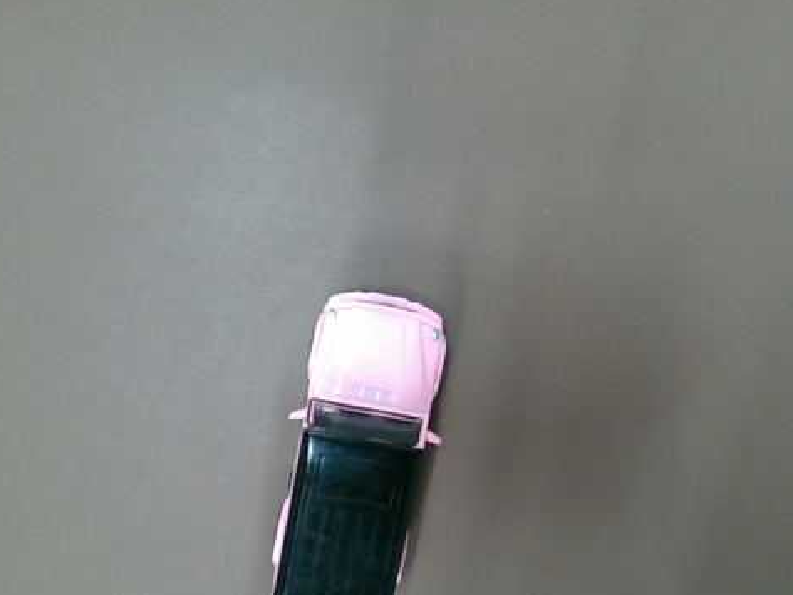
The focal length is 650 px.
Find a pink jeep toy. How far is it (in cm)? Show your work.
Pixel: (376, 356)
Opposite edges: (298, 449), (416, 482)
Size in pixels = sqrt((416 - 298)**2 + (482 - 449)**2) = 123 px
Physical size ~ 4.4 cm
Distance = focal length * physical size / size in pixels = 650 * 4.4 / 123 = 23.3 cm
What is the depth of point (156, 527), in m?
0.274
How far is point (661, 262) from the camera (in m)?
0.268
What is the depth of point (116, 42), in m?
0.254
